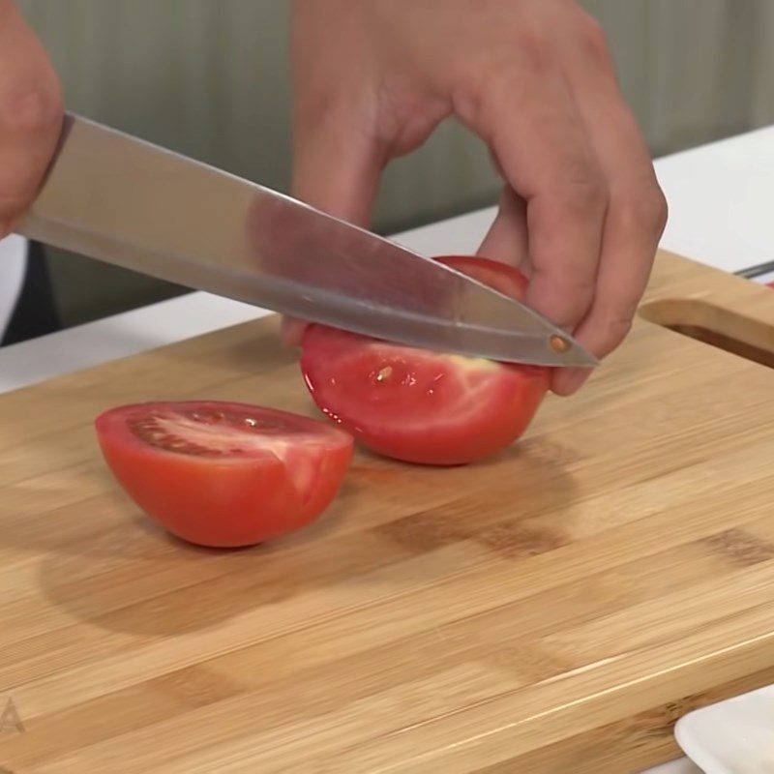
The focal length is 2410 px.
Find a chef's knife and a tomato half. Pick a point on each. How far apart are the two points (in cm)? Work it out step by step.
Chef's knife: at (269, 250), depth ≈ 72.2 cm
Tomato half: at (224, 468), depth ≈ 66.0 cm
Gap across the image ≈ 6.4 cm
Depth gap = 72.2 - 66.0 = 6.2 cm
Total distance = sqrt(gap across the image^2 + depth gap^2) = sqrt(6.4^2 + 6.2^2) = 8.9 cm
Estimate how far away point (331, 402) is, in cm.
72.9
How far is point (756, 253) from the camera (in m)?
0.93
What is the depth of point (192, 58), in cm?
100.8
